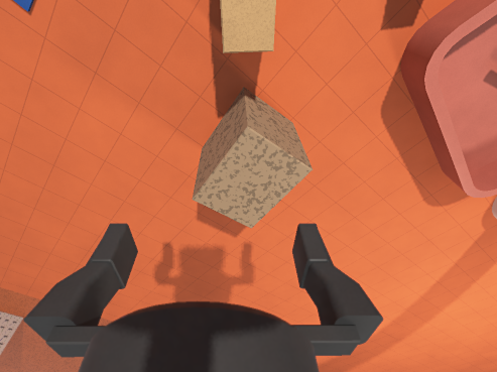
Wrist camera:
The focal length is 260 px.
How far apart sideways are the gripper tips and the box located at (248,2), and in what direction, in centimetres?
About 1.8 cm right.
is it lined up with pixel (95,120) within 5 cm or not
No.
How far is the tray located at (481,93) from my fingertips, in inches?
About 9.5 in from the tray located at (481,93).
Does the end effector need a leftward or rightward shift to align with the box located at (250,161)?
Confirmed: right.
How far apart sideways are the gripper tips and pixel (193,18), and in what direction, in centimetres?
1.8 cm left to line up with pixel (193,18).
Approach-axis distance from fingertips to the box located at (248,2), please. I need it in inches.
2.9 in or so.
